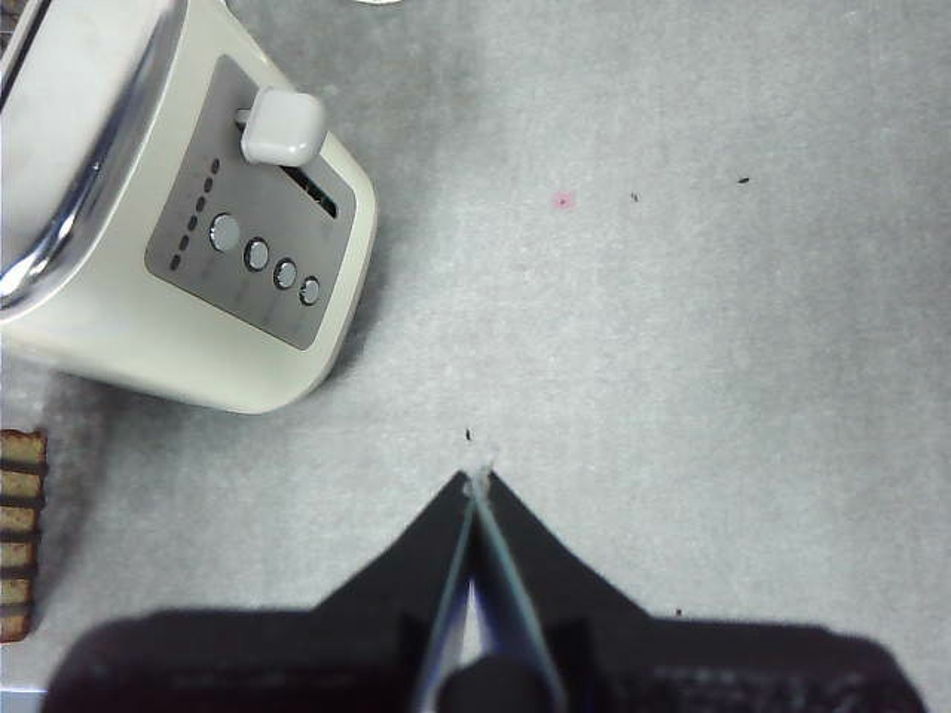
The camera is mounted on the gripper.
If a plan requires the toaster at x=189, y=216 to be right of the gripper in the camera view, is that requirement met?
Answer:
No.
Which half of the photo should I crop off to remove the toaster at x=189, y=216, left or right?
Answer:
Left.
